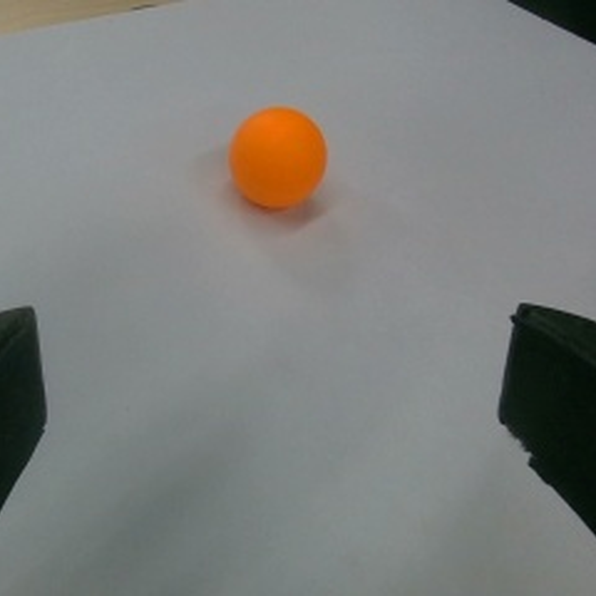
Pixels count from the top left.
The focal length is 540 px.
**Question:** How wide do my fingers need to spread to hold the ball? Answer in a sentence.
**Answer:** The real-world width of the ball is close to 38mm.

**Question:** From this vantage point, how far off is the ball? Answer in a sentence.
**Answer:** The distance from the camera to the ball comes out to 206mm.

